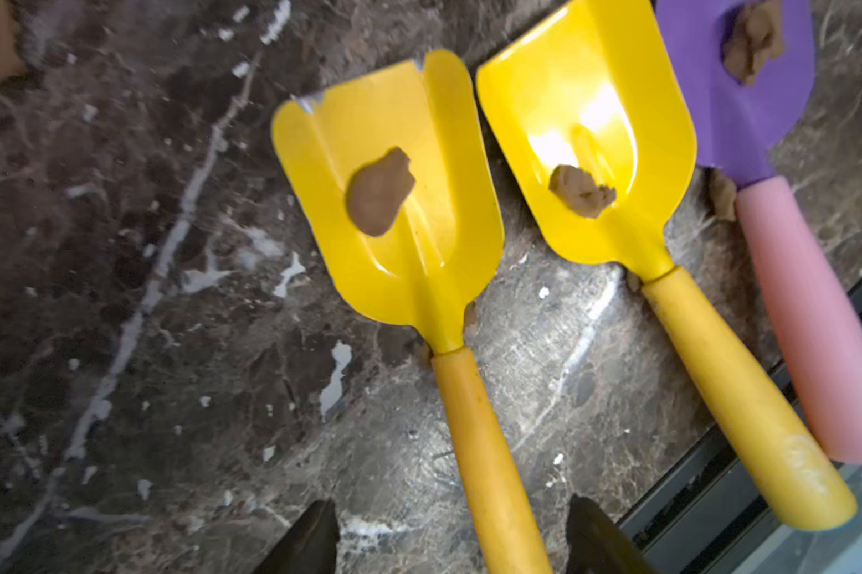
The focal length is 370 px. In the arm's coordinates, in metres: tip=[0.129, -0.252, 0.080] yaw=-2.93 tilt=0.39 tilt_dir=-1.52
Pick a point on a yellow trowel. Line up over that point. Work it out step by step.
Yellow trowel: at (408, 277)
Going straight down, the gripper lands at: (435, 411)
Offset right in the picture ≈ -0.011 m
Offset up in the picture ≈ 0.055 m
Picture right, in the arm's axes = (cos(yaw), sin(yaw)) = (cos(-2.93), sin(-2.93)) = (-0.978, -0.210)
Picture up, in the arm's axes = (-sin(yaw), cos(yaw)) = (0.210, -0.978)
Move = offset right · picture right + offset up · picture up = -0.011 · (-0.978, -0.210) + 0.055 · (0.210, -0.978) = (0.022, -0.051) m
Goal = tip + move = (0.129, -0.252) + (0.022, -0.051) = (0.151, -0.303) m
Length of the move = √(0.022² + (-0.051)²) = 0.056 m
Lined up before the move (within 0.02 m)? 0.056 ≥ 0.02, so no
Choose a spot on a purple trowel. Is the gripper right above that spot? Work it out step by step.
Purple trowel: at (744, 118)
Going straight down, the gripper lands at: (435, 411)
Offset right in the picture ≈ 0.124 m
Offset up in the picture ≈ 0.115 m
Picture right, in the arm's axes = (cos(yaw), sin(yaw)) = (cos(-2.93), sin(-2.93)) = (-0.978, -0.210)
Picture up, in the arm's axes = (-sin(yaw), cos(yaw)) = (0.210, -0.978)
Move = offset right · picture right + offset up · picture up = 0.124 · (-0.978, -0.210) + 0.115 · (0.210, -0.978) = (-0.097, -0.139) m
Goal = tip + move = (0.129, -0.252) + (-0.097, -0.139) = (0.032, -0.391) m
Length of the move = √((-0.097)² + (-0.139)²) = 0.169 m
Lined up (within 0.02 m)? 0.169 ≥ 0.02, so no
